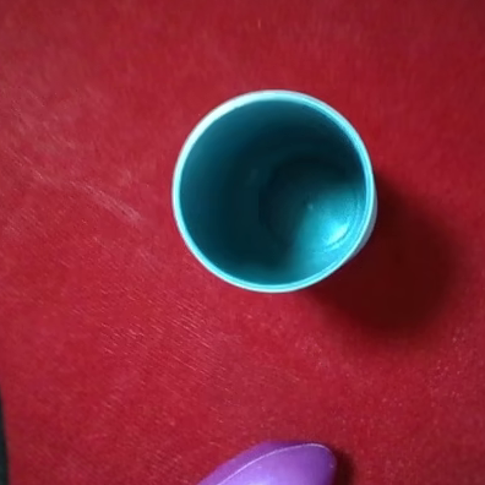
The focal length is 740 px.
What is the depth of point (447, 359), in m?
0.351
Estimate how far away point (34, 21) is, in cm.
39.2
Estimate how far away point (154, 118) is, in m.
0.380
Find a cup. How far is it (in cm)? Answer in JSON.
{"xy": [276, 205], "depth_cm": 36.7}
